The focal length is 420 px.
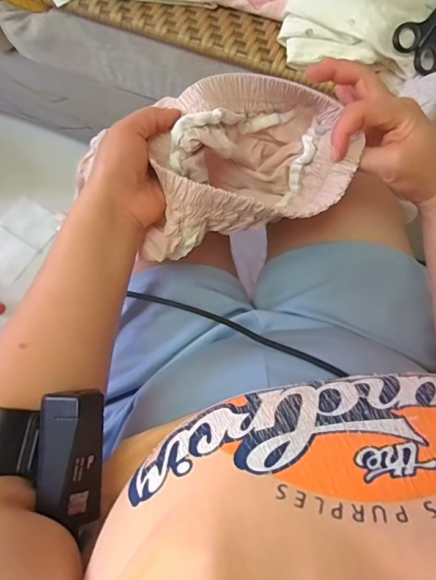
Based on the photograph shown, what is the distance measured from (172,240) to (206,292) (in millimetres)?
106

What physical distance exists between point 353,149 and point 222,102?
0.109m

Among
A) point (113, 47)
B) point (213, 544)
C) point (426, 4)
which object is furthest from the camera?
point (113, 47)

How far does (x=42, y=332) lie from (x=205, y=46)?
0.431 metres

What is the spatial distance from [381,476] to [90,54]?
63.7 cm

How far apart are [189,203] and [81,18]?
0.411 meters

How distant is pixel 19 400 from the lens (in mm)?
257

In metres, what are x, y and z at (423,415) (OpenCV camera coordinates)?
(0.091, 0.055, 0.193)

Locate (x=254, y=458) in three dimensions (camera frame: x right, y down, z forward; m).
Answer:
(0.015, 0.067, 0.177)

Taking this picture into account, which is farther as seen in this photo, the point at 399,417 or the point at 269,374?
the point at 269,374

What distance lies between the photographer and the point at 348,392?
0.207 metres

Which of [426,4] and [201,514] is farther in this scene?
[426,4]

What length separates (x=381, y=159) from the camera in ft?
0.971

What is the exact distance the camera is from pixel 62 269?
282mm

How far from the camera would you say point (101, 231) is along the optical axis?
0.959 feet

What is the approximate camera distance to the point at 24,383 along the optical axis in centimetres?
26.0

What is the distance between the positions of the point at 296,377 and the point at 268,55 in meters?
0.415

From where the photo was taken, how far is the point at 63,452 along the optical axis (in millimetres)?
236

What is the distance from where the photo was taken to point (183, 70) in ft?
1.796

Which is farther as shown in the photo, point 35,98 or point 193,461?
point 35,98

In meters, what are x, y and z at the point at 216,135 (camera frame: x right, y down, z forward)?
(-0.001, -0.119, 0.311)

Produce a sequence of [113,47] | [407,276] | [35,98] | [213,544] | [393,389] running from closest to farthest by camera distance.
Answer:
[213,544]
[393,389]
[407,276]
[113,47]
[35,98]

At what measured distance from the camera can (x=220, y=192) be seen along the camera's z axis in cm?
29.9
